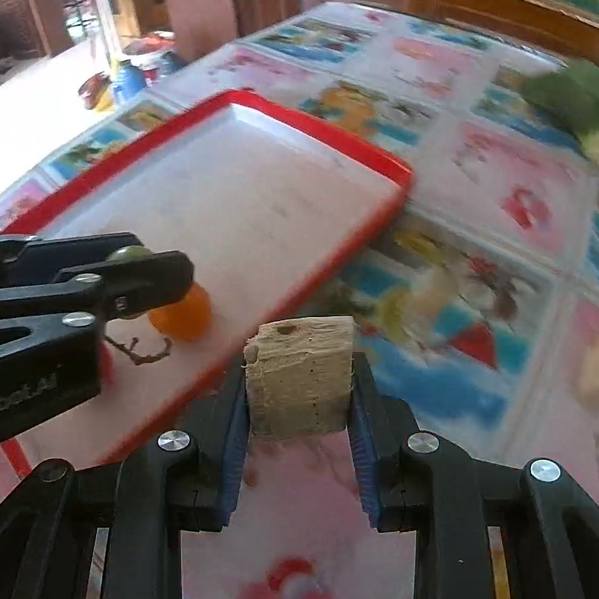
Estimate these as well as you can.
In this image, would the beige chunk located at [298, 361] be right or left of the orange fruit located at [183, 319]?
right
The orange fruit located at [183, 319] doesn't move, so does the beige chunk located at [298, 361] have to travel farther from the camera or closer to the camera to get to it?
farther
Is the beige chunk located at [298, 361] too wide to fit between the fingers when they open to 0.04 m? Answer yes or no.
No.
